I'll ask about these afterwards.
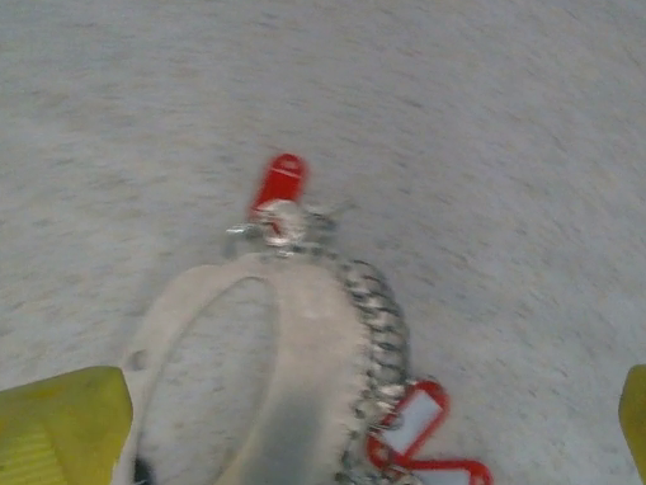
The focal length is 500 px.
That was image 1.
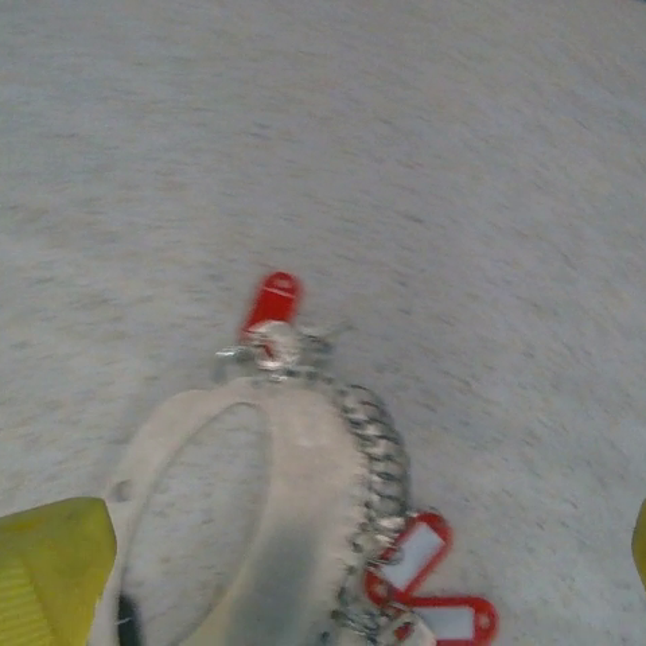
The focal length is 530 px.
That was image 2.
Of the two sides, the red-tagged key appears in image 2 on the right.
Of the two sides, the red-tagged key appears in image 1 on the right.
